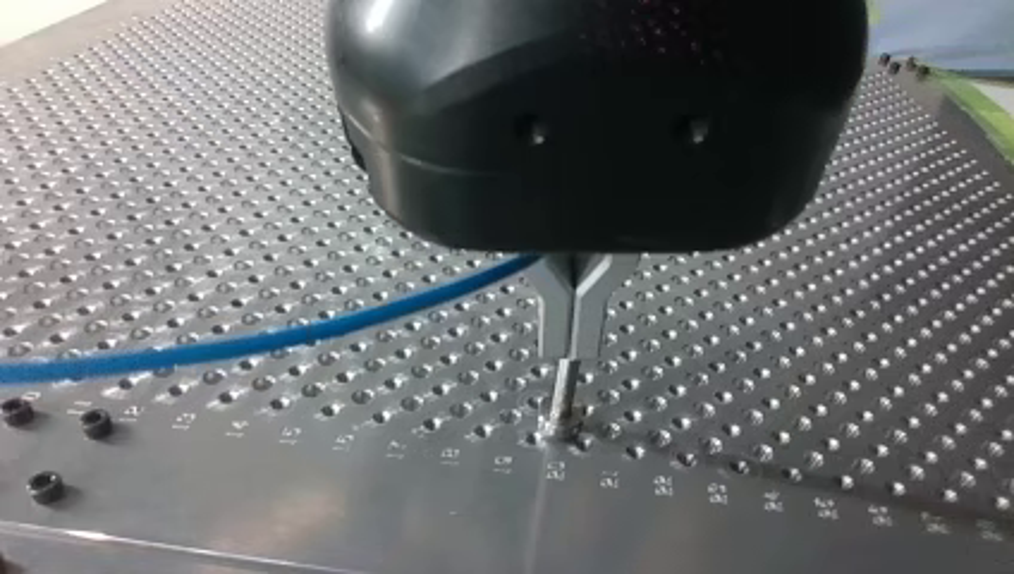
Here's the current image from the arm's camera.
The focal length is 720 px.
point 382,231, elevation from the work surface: 0.0 cm
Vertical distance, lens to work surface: 20.5 cm
